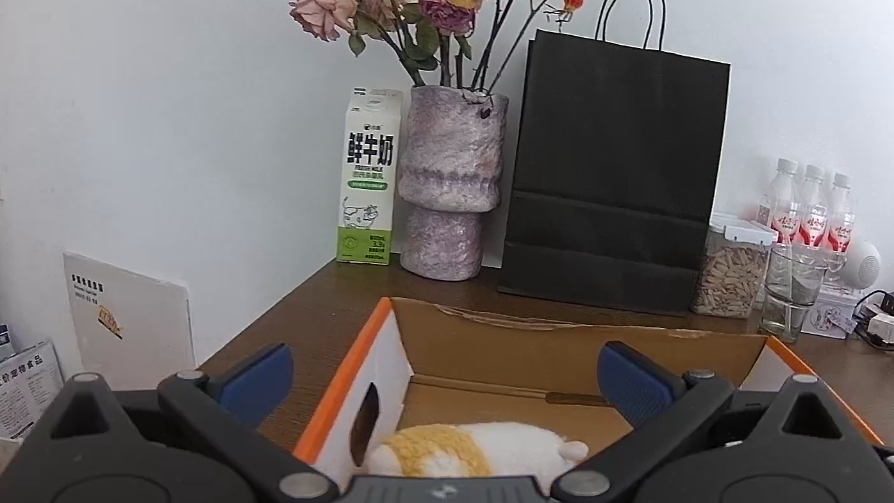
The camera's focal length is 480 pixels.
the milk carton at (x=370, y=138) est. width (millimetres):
71
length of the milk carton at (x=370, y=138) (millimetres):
238
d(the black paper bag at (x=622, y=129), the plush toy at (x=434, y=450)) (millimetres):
469
